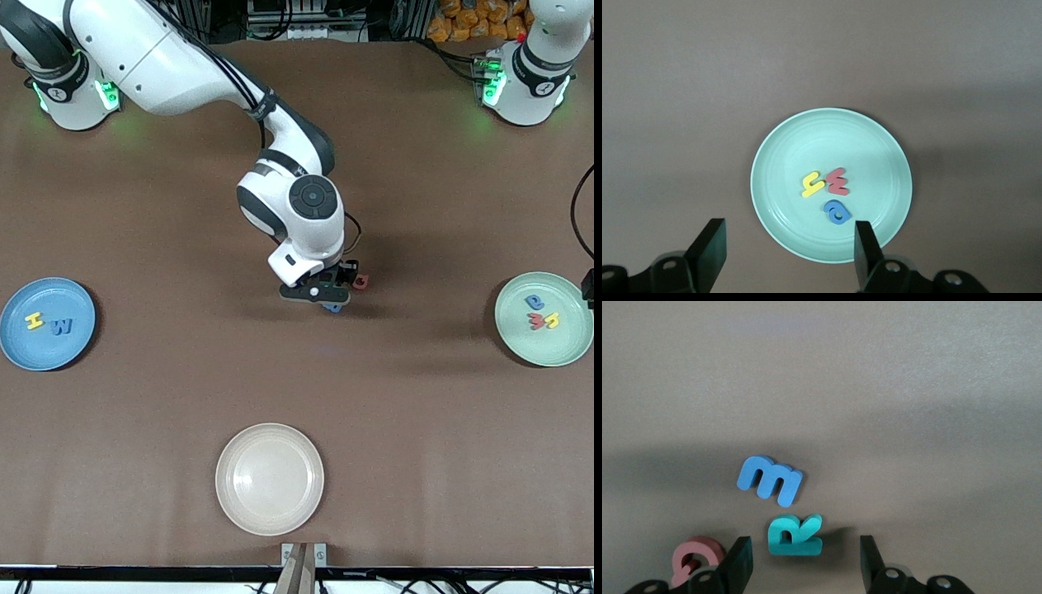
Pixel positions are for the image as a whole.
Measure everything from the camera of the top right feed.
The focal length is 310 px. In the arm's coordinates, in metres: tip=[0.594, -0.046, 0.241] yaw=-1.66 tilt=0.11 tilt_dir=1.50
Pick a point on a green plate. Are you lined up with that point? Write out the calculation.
Green plate: pixel (791, 138)
Where the gripper would land: (822, 156)
Error right in the picture ≈ -0.040 m
Error up in the picture ≈ 0.023 m
Picture right, in the arm's axes = (cos(yaw), sin(yaw)) = (cos(-1.66), sin(-1.66)) = (-0.089, -0.996)
Picture up, in the arm's axes = (-sin(yaw), cos(yaw)) = (0.996, -0.089)
Move = error right × picture right + error up × picture up = -0.040 × (-0.089, -0.996) + 0.023 × (0.996, -0.089) = (0.026, 0.038) m
Target = tip + move = (0.594, -0.046) + (0.026, 0.038) = (0.620, -0.008) m
Distance to move = √(0.026² + 0.038²) = 0.046 m
Lined up (within 0.02 m)? 0.046 ≥ 0.02, so no
